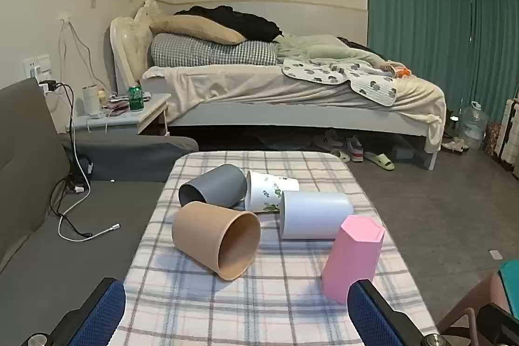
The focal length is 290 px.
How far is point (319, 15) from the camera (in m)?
2.46
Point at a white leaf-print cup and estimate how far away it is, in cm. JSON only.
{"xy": [269, 190], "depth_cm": 44.6}
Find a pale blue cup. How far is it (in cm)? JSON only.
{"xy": [316, 215], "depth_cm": 38.5}
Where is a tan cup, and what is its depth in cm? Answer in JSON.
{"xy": [218, 239], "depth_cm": 31.6}
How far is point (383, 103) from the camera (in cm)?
147.3
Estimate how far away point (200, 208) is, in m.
0.36
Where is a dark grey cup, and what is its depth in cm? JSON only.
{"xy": [213, 185], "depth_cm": 44.3}
